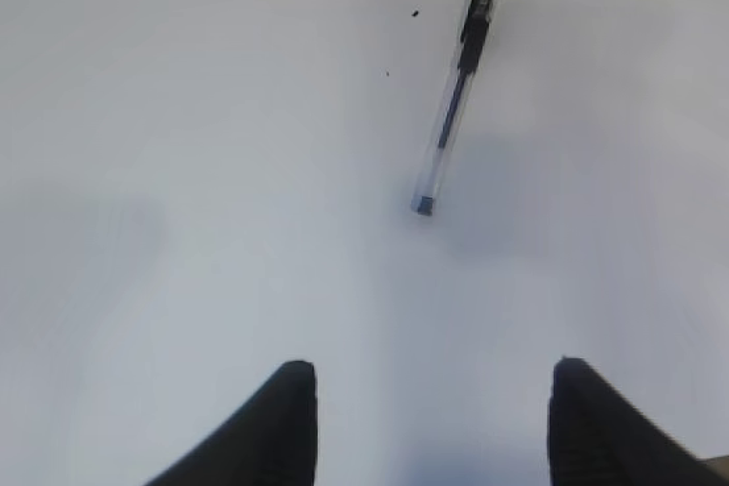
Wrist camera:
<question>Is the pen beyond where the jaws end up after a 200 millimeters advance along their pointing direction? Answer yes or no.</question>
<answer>yes</answer>
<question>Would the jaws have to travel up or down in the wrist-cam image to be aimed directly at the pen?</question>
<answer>up</answer>
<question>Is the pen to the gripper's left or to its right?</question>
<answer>right</answer>
